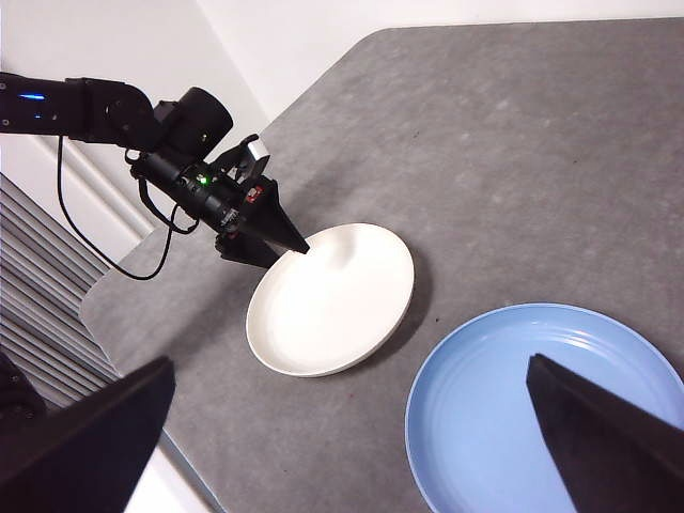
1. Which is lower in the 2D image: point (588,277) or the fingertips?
The fingertips.
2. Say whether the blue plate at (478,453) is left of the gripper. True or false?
False.
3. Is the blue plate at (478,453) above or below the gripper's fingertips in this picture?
Below.
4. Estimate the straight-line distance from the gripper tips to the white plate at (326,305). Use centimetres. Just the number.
41
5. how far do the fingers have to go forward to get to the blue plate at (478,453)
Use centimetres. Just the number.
19
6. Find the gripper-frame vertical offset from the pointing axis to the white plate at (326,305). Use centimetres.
down: 17
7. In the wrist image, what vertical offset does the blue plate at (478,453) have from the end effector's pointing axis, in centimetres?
down: 20
